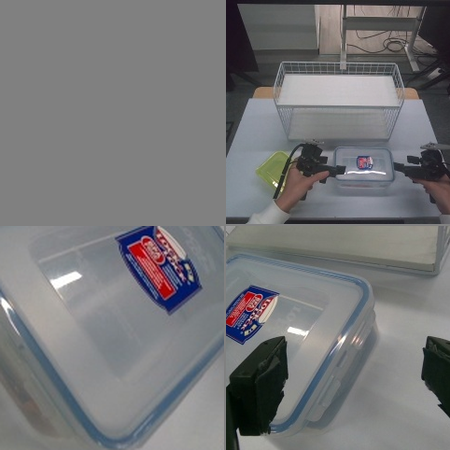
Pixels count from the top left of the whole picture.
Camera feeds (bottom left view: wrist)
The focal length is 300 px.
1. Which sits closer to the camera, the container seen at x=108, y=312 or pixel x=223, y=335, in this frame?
It looks like the container seen at x=108, y=312 is nearer.
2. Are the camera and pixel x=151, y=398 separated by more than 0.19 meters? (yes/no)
no
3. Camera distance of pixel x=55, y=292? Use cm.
That's 13.5 centimeters.
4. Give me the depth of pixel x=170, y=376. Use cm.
About 15.8 centimeters from the camera.
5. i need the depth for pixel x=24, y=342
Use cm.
12.0 centimeters, roughly.
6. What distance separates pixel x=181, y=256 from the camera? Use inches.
It's about 7.7 inches away.
